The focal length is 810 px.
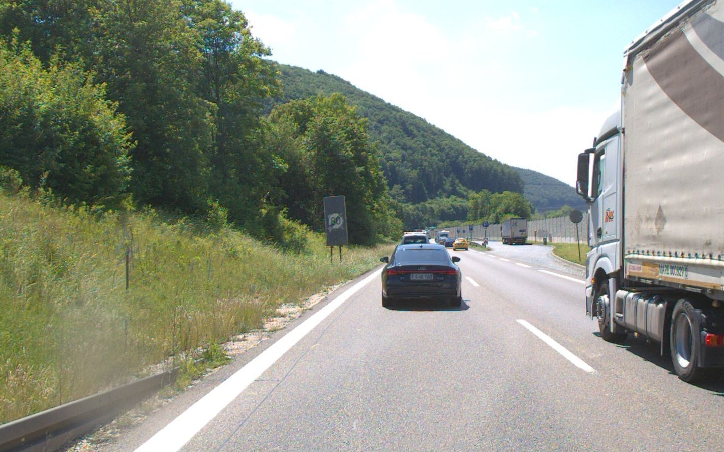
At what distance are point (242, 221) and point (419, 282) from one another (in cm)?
2499

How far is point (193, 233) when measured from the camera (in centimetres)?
3222

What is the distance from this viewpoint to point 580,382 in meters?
8.78

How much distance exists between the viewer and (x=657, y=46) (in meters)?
9.62

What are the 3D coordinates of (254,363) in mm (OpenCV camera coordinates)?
(-1345, 1651, 10267)

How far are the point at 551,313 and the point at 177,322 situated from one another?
25.0 feet

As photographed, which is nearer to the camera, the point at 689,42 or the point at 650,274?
the point at 689,42

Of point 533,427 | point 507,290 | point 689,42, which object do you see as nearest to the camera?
point 533,427

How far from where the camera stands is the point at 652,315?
1009 cm

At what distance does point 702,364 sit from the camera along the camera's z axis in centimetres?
857

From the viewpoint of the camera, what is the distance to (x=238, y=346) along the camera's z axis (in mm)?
12435

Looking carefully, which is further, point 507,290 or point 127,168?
point 127,168

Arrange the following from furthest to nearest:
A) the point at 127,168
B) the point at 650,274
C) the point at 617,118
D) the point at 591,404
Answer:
the point at 127,168 → the point at 617,118 → the point at 650,274 → the point at 591,404

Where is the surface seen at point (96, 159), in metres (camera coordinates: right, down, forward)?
(-9.10, -2.16, 28.33)

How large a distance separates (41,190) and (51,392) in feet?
71.8

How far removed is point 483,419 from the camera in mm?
6977

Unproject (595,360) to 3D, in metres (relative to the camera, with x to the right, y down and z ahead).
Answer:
(3.03, 1.67, 10.38)

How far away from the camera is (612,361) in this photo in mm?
10416

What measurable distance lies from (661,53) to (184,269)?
1691cm

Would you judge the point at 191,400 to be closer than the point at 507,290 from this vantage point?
Yes

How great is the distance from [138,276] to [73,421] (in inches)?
557

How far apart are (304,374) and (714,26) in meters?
5.71

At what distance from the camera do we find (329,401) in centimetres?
782
